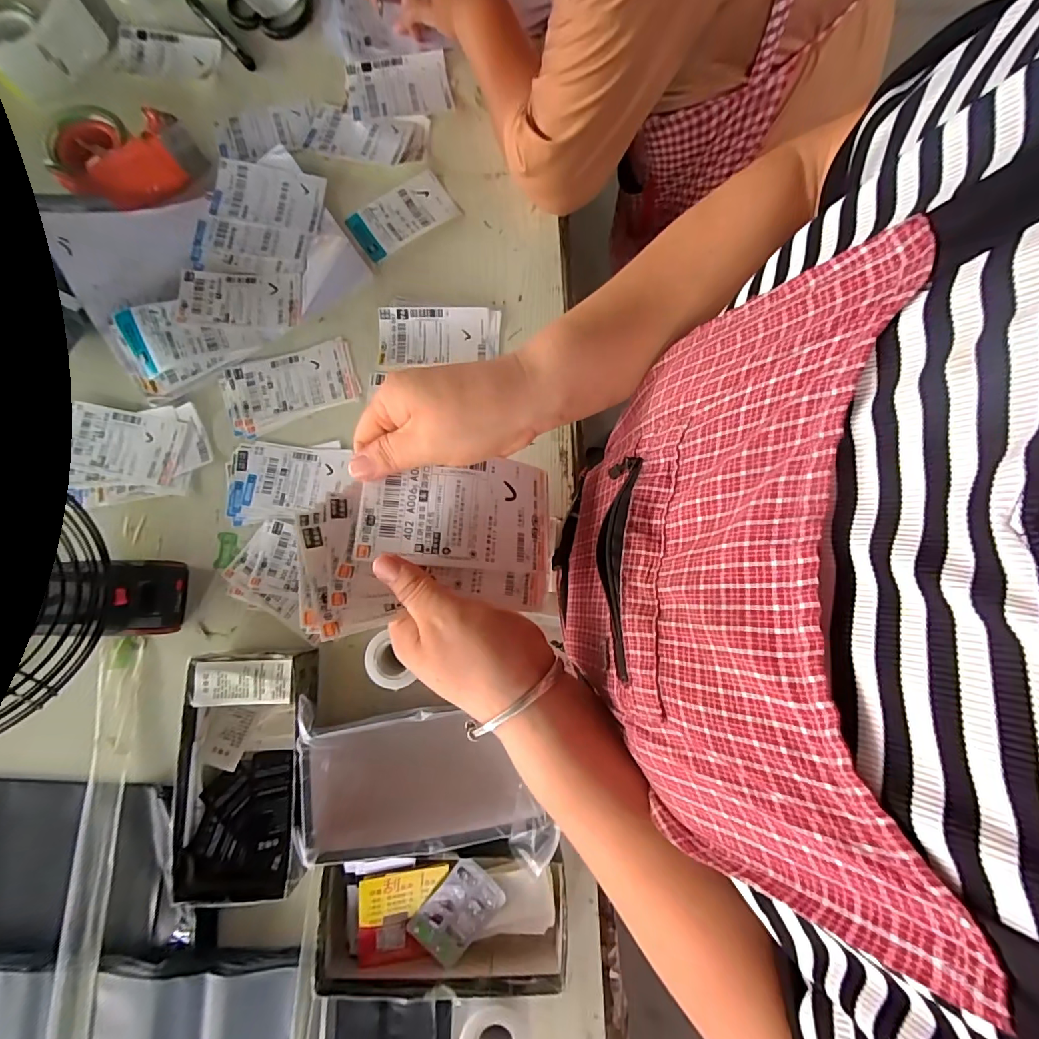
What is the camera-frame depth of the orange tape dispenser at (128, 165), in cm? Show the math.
Opposite edges: (47, 162), (210, 162)
Real size across the view ≈ 19.8 cm
Size in the image = 210 − 47 = 163 px
Focal length ≈ 460 px
Distance from the camera = focal length × real size / size in the image = 460 × 19.8 / 163 = 55.9 cm
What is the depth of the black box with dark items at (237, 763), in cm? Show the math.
Opposite edges: (251, 653), (230, 907)
Real size across the view ≈ 24.4 cm
Size in the image = √((251 − 230)² + (907 − 653)²) = 255 px
Distance from the camera = focal length × real size / size in the image = 460 × 24.4 / 255 = 44.0 cm
